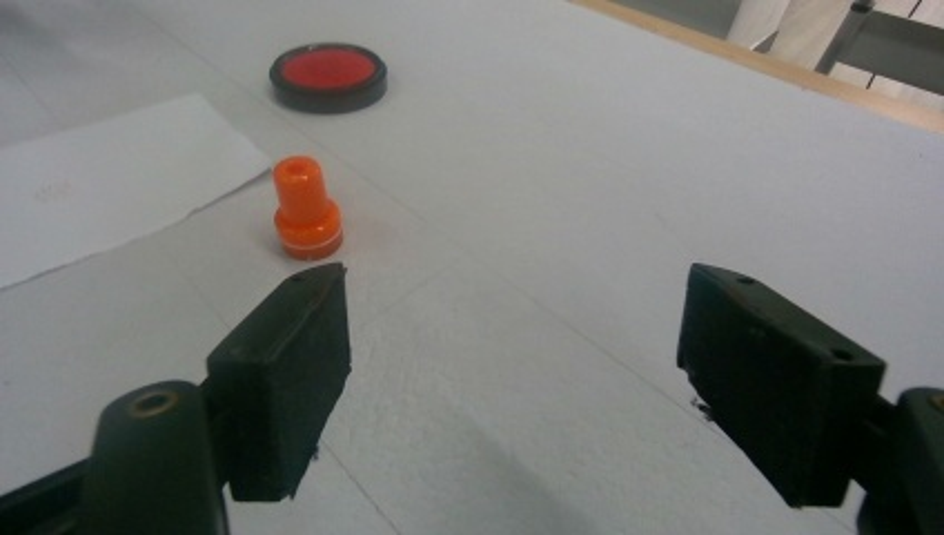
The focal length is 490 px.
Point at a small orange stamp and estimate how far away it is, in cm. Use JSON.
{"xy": [306, 208], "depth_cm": 18.6}
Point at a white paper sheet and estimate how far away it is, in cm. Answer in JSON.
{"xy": [105, 177], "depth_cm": 22.9}
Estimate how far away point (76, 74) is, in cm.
29.3
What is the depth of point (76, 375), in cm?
15.9
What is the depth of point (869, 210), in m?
0.25
